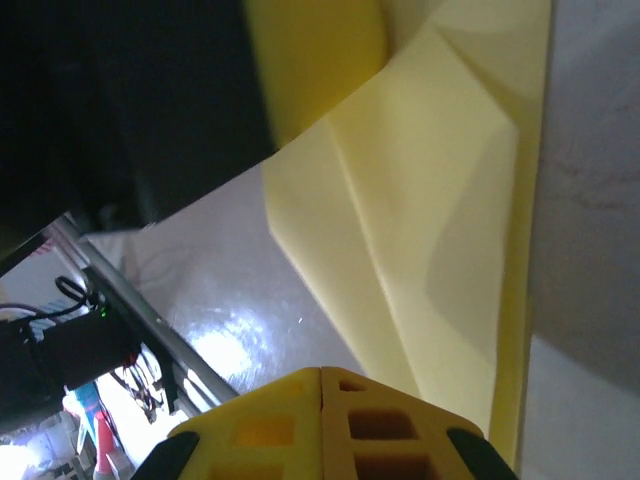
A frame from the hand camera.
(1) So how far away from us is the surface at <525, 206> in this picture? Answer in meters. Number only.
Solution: 0.085
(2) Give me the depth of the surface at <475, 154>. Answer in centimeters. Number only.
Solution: 8.9
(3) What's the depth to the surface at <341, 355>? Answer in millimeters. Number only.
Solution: 150
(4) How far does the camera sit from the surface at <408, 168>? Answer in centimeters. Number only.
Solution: 10.3
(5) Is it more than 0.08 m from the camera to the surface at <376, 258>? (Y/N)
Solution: Y
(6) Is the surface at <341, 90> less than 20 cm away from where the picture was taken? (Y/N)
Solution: Y
